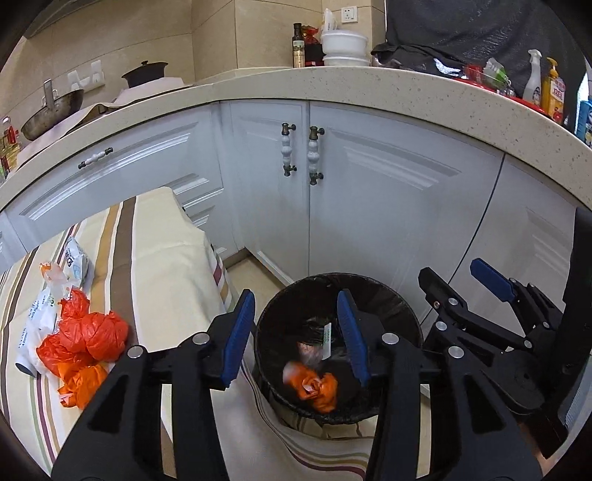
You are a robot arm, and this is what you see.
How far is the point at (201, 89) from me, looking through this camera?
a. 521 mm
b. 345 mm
a

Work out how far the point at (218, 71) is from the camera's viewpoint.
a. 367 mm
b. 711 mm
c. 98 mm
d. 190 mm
b

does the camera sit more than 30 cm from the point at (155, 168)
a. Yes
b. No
a

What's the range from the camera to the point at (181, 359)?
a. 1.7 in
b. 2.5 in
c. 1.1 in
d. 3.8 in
b

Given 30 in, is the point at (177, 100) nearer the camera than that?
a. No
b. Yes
b

